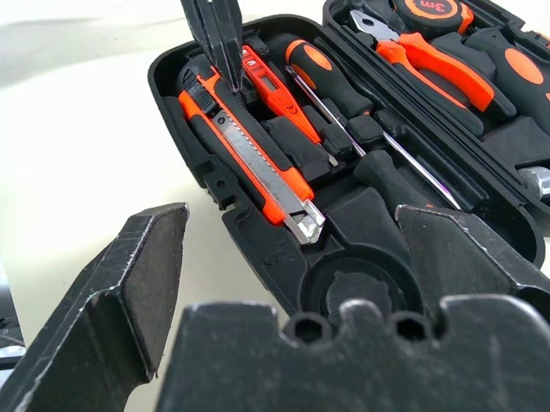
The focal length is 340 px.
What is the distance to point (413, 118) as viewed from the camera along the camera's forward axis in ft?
0.721

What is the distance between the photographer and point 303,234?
181 mm

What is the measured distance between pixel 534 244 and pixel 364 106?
0.125 m

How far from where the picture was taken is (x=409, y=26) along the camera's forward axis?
280mm

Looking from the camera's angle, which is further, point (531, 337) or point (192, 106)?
point (192, 106)

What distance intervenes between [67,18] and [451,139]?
32.8cm

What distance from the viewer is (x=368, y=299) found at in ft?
0.546

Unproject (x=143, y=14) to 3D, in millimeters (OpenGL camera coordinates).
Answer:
(-115, 169, -301)

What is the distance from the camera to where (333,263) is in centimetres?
17.6

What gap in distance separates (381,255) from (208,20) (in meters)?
0.155

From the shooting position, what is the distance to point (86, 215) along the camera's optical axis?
203 millimetres

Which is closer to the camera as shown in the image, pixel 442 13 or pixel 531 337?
pixel 531 337

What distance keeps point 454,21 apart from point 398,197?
18.7cm

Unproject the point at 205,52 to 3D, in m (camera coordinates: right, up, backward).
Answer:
(-0.040, 0.091, -0.204)

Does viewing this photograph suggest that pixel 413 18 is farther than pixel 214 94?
Yes

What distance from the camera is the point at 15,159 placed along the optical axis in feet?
0.726

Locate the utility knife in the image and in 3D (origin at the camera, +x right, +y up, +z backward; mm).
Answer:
(245, 154), at (-16, 29, -203)

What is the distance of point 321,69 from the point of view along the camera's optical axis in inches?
9.45
